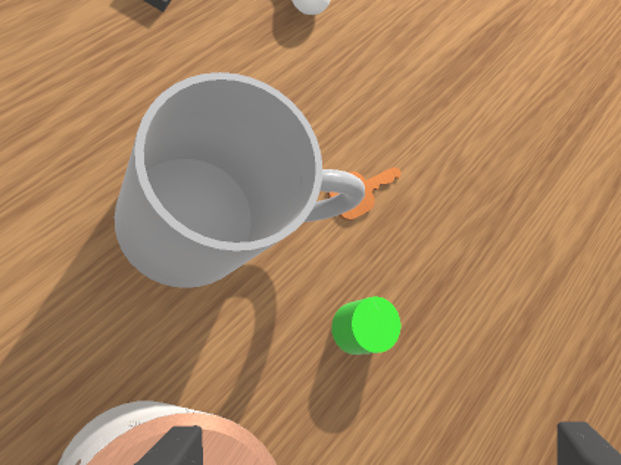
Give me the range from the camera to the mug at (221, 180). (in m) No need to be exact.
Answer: 0.32
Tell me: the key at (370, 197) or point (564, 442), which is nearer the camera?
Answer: point (564, 442)
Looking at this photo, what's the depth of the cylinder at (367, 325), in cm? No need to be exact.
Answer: 31
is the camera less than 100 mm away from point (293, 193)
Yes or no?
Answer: no
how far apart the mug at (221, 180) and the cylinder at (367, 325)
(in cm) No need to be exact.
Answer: 11
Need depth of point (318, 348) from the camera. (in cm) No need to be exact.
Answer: 33
